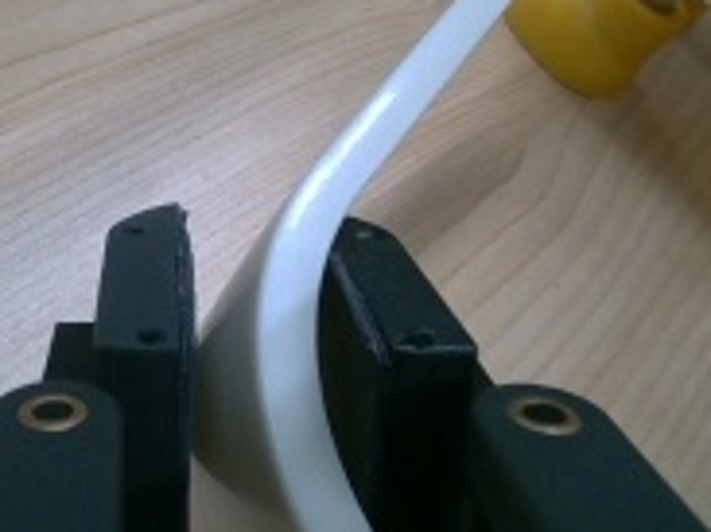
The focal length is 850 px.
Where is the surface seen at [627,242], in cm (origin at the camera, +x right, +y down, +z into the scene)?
(7.0, -0.7, 24.4)

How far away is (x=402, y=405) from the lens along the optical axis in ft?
0.264

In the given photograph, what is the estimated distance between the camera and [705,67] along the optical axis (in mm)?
307

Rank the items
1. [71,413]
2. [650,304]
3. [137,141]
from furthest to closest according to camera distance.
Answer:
1. [650,304]
2. [137,141]
3. [71,413]

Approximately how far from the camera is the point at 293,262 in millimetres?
90

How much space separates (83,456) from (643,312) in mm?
193

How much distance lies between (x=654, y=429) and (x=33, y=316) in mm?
146

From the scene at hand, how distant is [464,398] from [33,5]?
0.510 feet

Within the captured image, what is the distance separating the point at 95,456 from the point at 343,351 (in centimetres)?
3.1

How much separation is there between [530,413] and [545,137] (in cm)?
18.3

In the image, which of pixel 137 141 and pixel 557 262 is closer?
pixel 137 141

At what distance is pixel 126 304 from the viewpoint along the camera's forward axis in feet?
0.270

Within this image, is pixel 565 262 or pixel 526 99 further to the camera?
pixel 526 99

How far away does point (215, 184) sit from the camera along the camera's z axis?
19.0 centimetres

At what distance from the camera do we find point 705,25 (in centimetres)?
32.1

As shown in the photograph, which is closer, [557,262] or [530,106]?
[557,262]

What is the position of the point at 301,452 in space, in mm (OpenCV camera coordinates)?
(-5, 17, 80)

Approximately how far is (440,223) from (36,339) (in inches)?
4.13

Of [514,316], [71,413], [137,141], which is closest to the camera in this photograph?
[71,413]

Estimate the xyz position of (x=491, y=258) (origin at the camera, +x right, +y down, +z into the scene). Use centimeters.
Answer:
(3.2, -0.2, 21.8)

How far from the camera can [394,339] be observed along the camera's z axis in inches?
3.17

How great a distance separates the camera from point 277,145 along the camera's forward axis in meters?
0.204

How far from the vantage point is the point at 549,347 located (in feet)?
0.700
